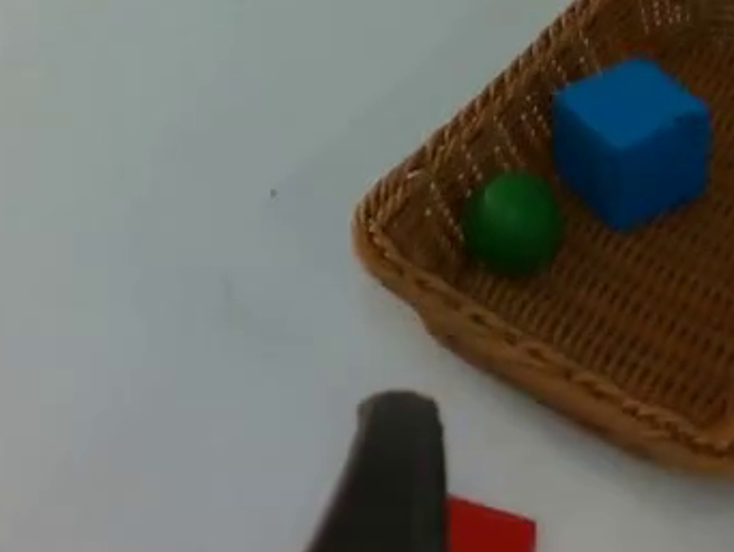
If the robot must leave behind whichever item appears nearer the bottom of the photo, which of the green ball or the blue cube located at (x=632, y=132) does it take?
the blue cube

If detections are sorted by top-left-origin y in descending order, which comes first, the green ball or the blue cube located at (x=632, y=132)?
the green ball

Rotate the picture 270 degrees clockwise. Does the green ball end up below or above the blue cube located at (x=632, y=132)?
below

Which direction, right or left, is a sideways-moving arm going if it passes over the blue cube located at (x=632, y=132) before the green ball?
left

